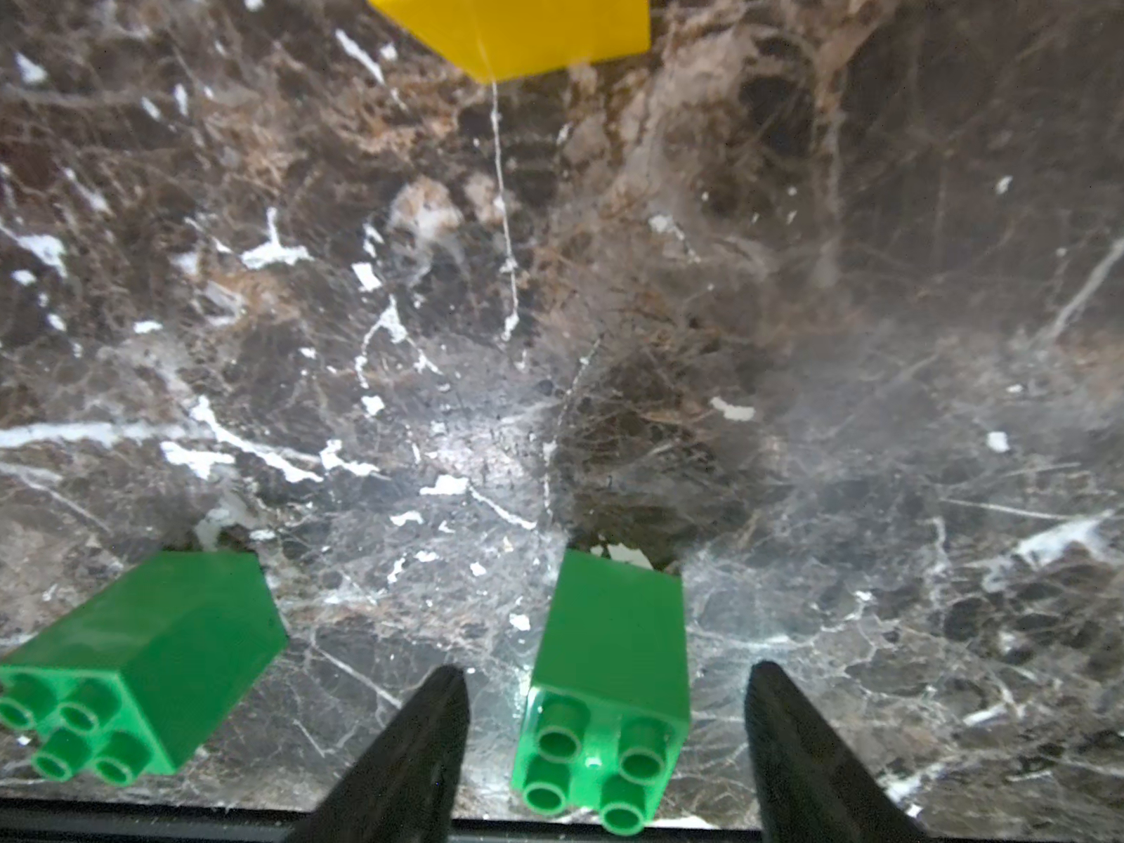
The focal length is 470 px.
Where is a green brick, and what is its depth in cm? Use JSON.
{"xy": [129, 680], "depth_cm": 10.3}
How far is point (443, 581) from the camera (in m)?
0.133
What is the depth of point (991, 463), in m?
0.106
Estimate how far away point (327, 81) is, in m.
0.090
